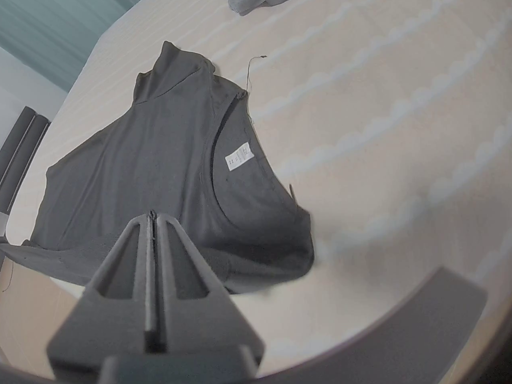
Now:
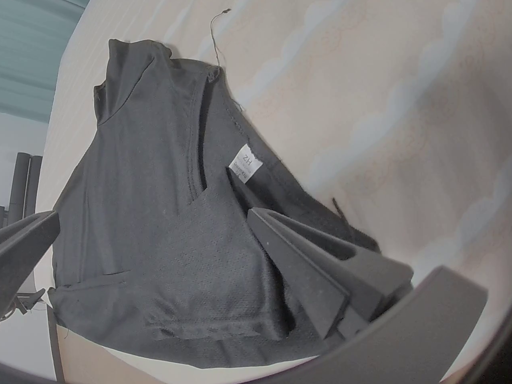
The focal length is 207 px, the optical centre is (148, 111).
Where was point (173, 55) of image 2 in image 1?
[216, 72]
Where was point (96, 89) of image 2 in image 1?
[140, 75]
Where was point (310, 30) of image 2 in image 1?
[309, 88]
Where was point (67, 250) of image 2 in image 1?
[64, 197]
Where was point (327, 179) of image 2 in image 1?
[289, 173]
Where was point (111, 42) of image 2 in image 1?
[165, 43]
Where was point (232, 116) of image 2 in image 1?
[244, 123]
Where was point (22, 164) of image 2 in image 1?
[25, 117]
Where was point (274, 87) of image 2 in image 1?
[276, 114]
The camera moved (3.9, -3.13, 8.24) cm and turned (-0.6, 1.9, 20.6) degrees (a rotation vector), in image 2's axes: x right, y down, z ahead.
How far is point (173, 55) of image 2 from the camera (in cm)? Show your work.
Same point in image 1: (216, 72)
Lens distortion: small
Corrected for the turn = (216, 72) rotated by (0.6, -1.9, -20.6) degrees = (191, 50)
Shift in x = 191 - 173 = 18 px
Pixels from centre = 191 - 148 = 43 px
Depth = (focal length · move right - pixels from centre · move ahead) / shift = (207 · 3.9 - 43 · 8.24) / 18 = (807.3 - 354.32) / 18 = 452.98 / 18 = 25.2 cm
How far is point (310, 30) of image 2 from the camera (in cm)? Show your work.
Same point in image 1: (309, 88)
Lens distortion: too large to triangulate
Depth by eye ≈ 11.7 cm
